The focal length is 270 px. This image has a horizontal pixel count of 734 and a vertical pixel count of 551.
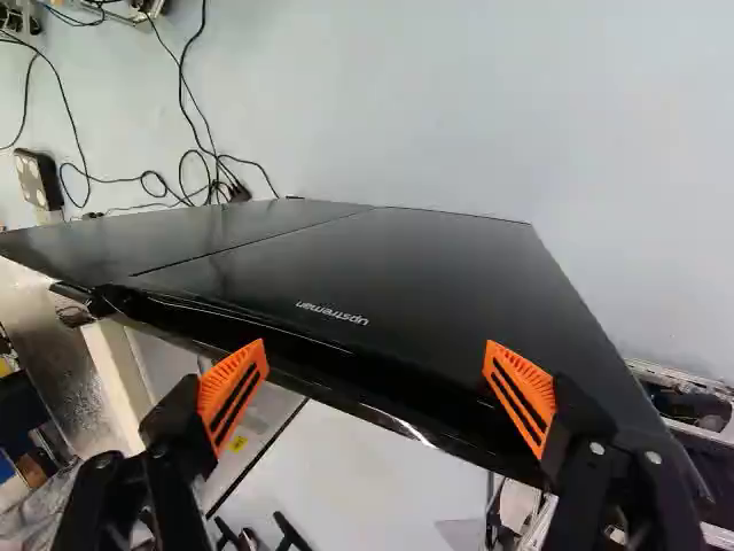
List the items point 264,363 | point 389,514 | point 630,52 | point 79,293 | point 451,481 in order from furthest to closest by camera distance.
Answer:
point 389,514
point 451,481
point 630,52
point 79,293
point 264,363

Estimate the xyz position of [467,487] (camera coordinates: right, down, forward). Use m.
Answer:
(0.408, 0.914, 1.244)

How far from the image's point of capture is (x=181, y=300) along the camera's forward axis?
0.813 ft

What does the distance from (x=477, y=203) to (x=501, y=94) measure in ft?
0.92

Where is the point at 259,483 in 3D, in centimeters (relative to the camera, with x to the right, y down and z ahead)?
(-89.2, 148.4, 205.0)

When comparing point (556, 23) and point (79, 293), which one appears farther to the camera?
point (556, 23)

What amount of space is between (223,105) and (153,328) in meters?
1.16

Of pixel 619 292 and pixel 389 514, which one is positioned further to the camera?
pixel 389 514

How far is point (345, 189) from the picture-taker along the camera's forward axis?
0.98m

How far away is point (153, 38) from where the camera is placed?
105.9cm

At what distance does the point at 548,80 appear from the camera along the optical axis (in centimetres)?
67.2

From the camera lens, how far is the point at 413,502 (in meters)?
1.43

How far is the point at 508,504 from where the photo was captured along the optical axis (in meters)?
0.62

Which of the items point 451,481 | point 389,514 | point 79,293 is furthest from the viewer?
point 389,514

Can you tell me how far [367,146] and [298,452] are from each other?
68.80 inches

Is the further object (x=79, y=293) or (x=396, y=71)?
(x=396, y=71)

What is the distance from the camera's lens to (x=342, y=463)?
155.3 cm

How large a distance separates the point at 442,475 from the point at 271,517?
1.76 meters

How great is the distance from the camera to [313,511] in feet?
6.14

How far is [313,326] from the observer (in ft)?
0.73

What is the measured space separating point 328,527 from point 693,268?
2.38 meters

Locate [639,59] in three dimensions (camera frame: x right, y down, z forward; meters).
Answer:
(0.594, -0.518, 0.595)

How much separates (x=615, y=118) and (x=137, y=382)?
1.06 meters
